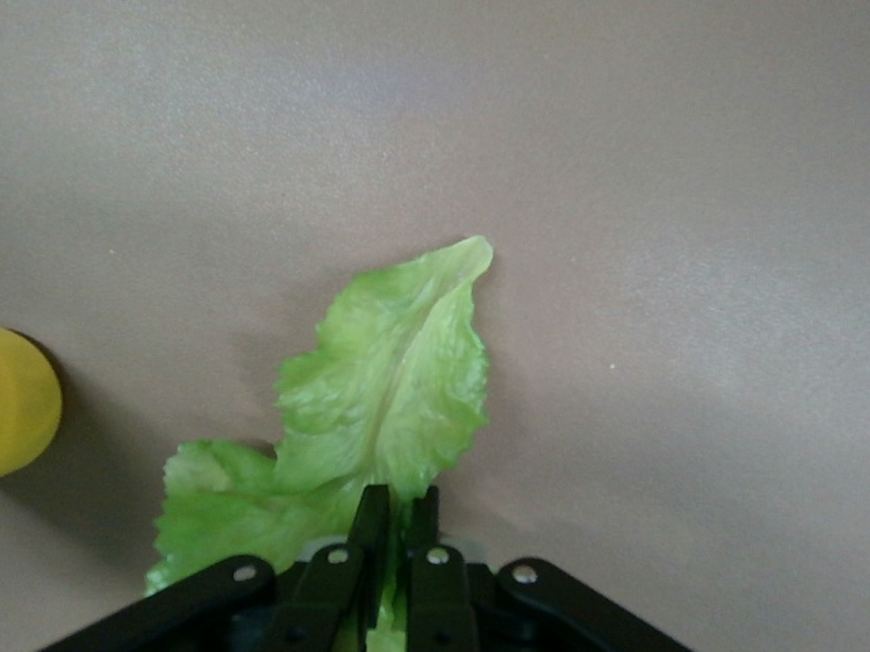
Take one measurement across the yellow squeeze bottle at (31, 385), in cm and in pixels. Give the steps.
Real size: about 3.6 cm
Edge pixels: (31, 341), (31, 462)
Size in pixels = 462 - 341 = 121 px
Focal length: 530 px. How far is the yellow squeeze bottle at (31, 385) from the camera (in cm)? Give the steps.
Depth = focal length * real size / size in pixels = 530 * 3.6 / 121 = 15.8 cm
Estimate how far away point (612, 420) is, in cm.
16.7
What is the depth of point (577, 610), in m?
0.099
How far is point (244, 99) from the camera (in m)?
0.157
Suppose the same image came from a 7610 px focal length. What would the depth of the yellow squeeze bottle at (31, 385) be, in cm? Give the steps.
Depth = focal length * real size / size in pixels = 7610 * 3.6 / 121 = 226.4 cm
